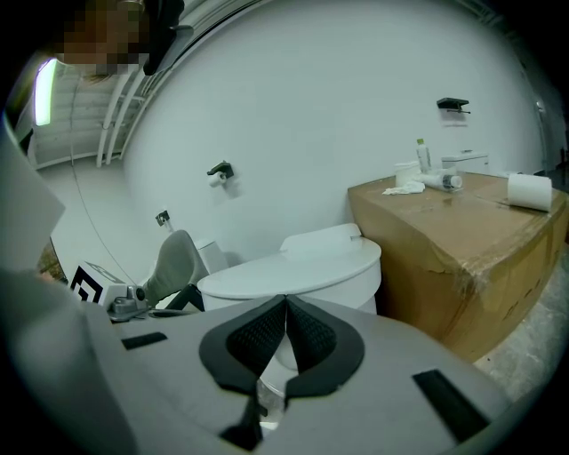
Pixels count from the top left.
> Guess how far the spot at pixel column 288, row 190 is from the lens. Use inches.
Approx. 34.1 inches
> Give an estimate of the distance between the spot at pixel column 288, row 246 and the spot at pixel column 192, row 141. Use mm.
Approx. 1190 millimetres
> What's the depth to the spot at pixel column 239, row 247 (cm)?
Approx. 115.8 centimetres
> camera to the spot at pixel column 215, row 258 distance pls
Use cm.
Approx. 98.0 centimetres
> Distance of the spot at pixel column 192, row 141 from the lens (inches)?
Approx. 35.1 inches
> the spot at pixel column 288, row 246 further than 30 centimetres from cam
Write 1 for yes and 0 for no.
1
